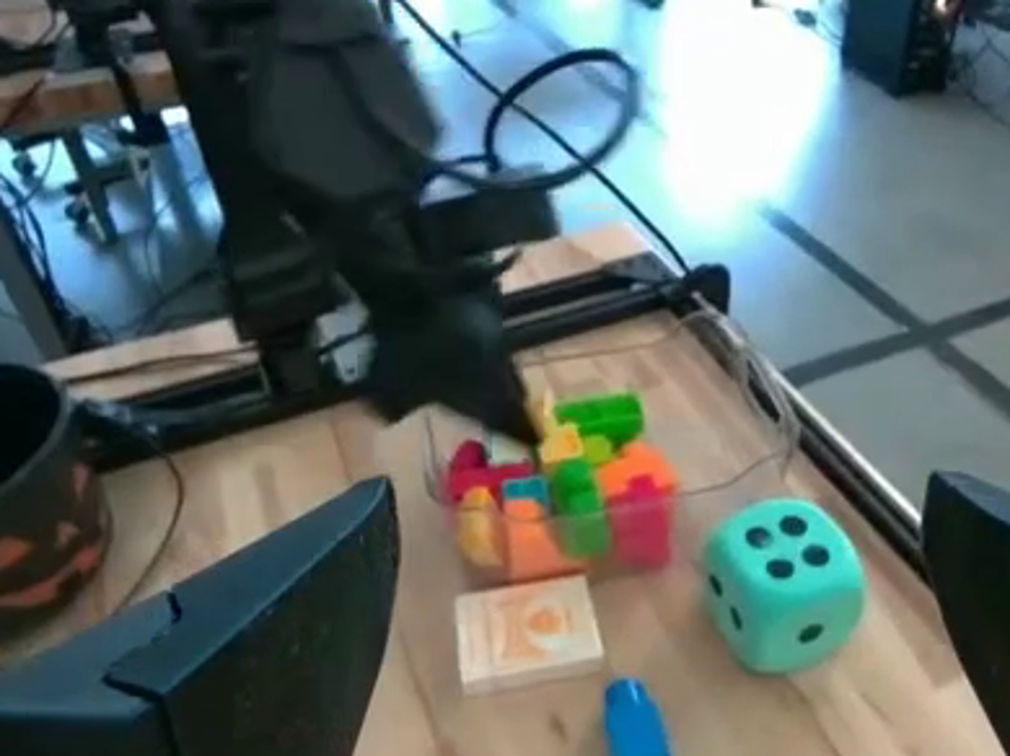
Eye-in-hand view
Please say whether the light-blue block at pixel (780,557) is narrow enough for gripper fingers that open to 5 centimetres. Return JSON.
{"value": false}
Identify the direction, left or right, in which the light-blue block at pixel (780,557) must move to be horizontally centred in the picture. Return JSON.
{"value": "left"}
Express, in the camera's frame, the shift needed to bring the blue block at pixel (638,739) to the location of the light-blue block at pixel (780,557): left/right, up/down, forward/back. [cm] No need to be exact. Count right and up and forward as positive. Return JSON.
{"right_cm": 9, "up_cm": 10, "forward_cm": 4}
